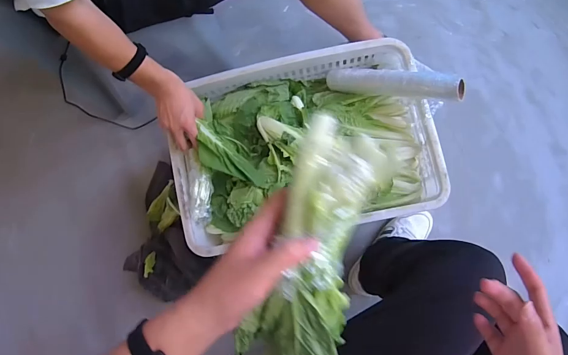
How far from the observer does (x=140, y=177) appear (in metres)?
1.053

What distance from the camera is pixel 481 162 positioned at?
963 millimetres

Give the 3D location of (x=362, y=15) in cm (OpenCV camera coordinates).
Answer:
(17.2, -36.2, 77.6)

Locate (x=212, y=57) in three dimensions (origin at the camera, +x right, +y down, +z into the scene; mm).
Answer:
(-177, -307, 915)

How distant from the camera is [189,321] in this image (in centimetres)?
29.5

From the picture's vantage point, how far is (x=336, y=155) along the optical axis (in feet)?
1.010

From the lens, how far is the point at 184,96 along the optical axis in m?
0.671

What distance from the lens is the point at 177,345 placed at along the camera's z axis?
0.967 ft

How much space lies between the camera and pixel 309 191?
30.7 centimetres

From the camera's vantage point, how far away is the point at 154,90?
2.085 feet

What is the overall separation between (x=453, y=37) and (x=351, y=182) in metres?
0.983

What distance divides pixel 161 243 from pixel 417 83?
2.391ft

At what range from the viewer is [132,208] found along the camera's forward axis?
1.027 m

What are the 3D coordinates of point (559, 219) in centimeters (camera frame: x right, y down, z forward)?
(83.8, 9.9, 92.4)
